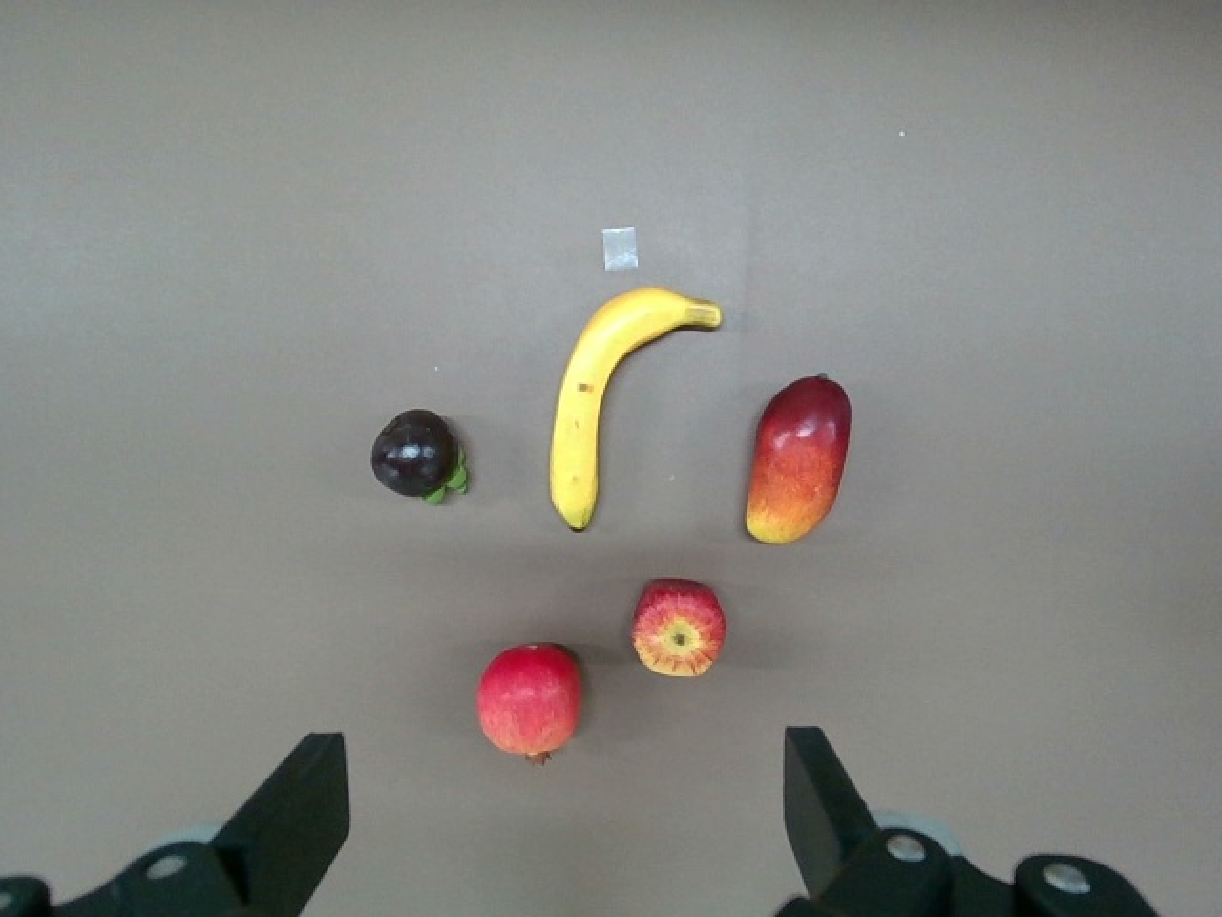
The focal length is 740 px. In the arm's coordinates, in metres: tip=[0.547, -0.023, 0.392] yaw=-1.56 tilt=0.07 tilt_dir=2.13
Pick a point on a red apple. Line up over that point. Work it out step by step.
Red apple: pixel (676, 621)
Going straight down, the gripper lands at: (634, 484)
Gap right in the image ~ 0.029 m
Gap up in the image ~ -0.086 m
Image right, in the arm's axes = (cos(yaw), sin(yaw)) = (cos(-1.56), sin(-1.56)) = (0.011, -1.000)
Image up, in the arm's axes = (-sin(yaw), cos(yaw)) = (1.000, 0.011)
Move = gap right * image right + gap up * image up = 0.029 * (0.011, -1.000) + (-0.086) * (1.000, 0.011) = (-0.086, -0.030) m
New position = tip + move = (0.547, -0.023) + (-0.086, -0.030) = (0.461, -0.053) m
Length of the move = sqrt((-0.086)**2 + (-0.030)**2) = 0.091 m
Already lined up (within 0.02 m)? 0.091 >= 0.02, so no
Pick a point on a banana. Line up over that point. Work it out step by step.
Banana: pixel (638, 316)
Going straight down, the gripper lands at: (634, 484)
Gap right in the image ~ 0.006 m
Gap up in the image ~ 0.122 m
Image right, in the arm's axes = (cos(yaw), sin(yaw)) = (cos(-1.56), sin(-1.56)) = (0.011, -1.000)
Image up, in the arm's axes = (-sin(yaw), cos(yaw)) = (1.000, 0.011)
Move = gap right * image right + gap up * image up = 0.006 * (0.011, -1.000) + 0.122 * (1.000, 0.011) = (0.122, -0.005) m
New position = tip + move = (0.547, -0.023) + (0.122, -0.005) = (0.669, -0.028) m
Length of the move = sqrt(0.122**2 + (-0.005)**2) = 0.122 m
Already lined up (within 0.02 m)? 0.122 >= 0.02, so no
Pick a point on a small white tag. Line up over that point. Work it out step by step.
Small white tag: pixel (617, 239)
Going straight down, the gripper lands at: (634, 484)
Gap right in the image ~ -0.009 m
Gap up in the image ~ 0.179 m
Image right, in the arm's axes = (cos(yaw), sin(yaw)) = (cos(-1.56), sin(-1.56)) = (0.011, -1.000)
Image up, in the arm's axes = (-sin(yaw), cos(yaw)) = (1.000, 0.011)
Move = gap right * image right + gap up * image up = -0.009 * (0.011, -1.000) + 0.179 * (1.000, 0.011) = (0.179, 0.011) m
New position = tip + move = (0.547, -0.023) + (0.179, 0.011) = (0.726, -0.012) m
Length of the move = sqrt(0.179**2 + 0.011**2) = 0.179 m
Already lined up (within 0.02 m)? 0.179 >= 0.02, so no
